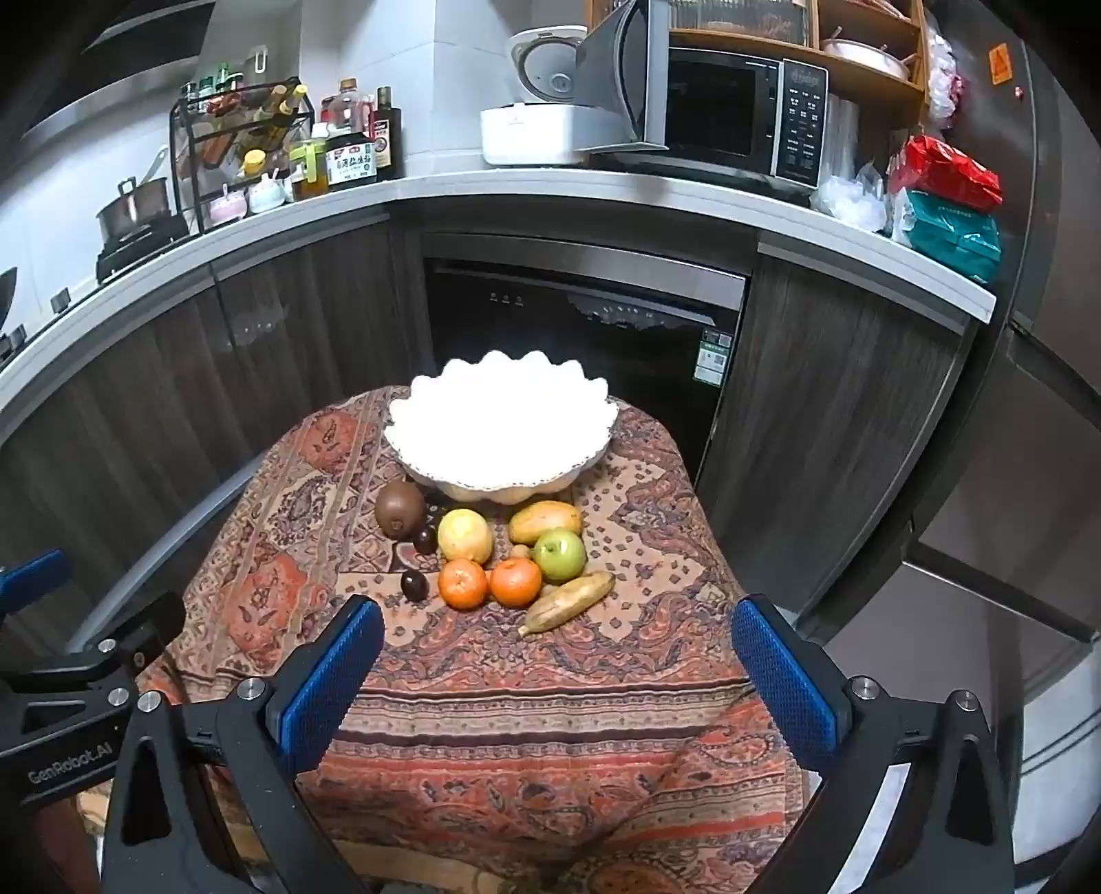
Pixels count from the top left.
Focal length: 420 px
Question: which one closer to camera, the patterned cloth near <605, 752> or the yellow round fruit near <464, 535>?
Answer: the patterned cloth

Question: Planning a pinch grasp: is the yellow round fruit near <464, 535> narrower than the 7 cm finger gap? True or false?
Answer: true

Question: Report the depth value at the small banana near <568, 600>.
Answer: about 36.5 cm

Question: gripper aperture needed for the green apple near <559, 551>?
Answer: about 4.6 cm

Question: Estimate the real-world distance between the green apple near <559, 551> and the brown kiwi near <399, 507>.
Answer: about 17.5 cm

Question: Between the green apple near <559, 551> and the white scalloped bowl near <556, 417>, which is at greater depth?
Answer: the white scalloped bowl

